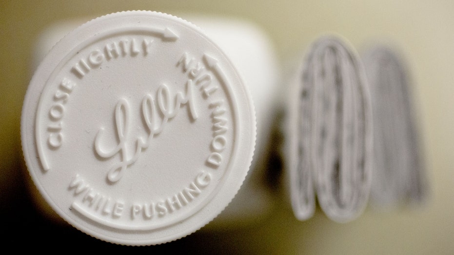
Would the pill bottle cap at (138,127) go between two walls 4 inches apart?
A. No
B. Yes
-> B
Depth of the pill bottle cap at (138,127) from the viewer?
A. 0.9 inches
B. 5.7 inches
C. 1.7 inches
D. 3.1 inches
-> D
